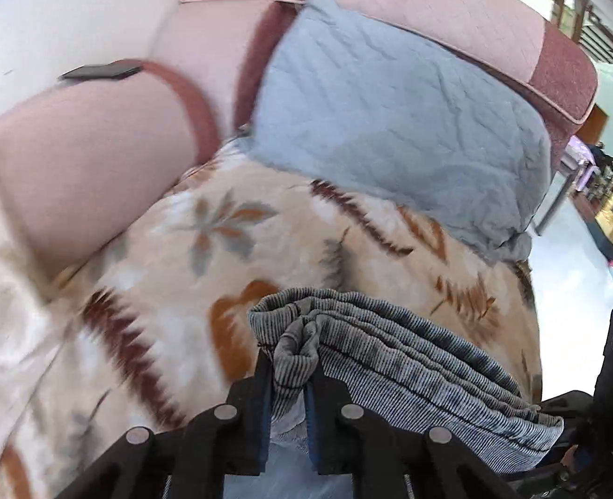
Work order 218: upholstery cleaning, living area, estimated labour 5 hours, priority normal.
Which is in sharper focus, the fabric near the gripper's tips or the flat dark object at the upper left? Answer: The fabric near the gripper's tips is in sharper focus.
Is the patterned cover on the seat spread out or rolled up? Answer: The patterned cover is spread out over the seat.
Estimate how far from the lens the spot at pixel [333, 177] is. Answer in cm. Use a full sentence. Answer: From where the picture was taken, the spot at pixel [333, 177] is about 51.9 centimeters away.
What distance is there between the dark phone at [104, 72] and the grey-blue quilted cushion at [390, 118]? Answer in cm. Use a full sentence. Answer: Between the dark phone at [104, 72] and the grey-blue quilted cushion at [390, 118], the distance is 50.4 centimeters.
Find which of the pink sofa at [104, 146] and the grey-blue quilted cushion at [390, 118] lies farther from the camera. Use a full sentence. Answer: Of the pink sofa at [104, 146] and the grey-blue quilted cushion at [390, 118], the one sitting further away is the grey-blue quilted cushion.
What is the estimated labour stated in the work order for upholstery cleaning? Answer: The estimated labour is 5 hours.
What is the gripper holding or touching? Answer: A grey-blue piece of fabric
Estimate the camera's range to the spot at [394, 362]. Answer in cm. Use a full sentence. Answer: The distance from the camera to the spot at [394, 362] comes out to 12.6 centimeters.
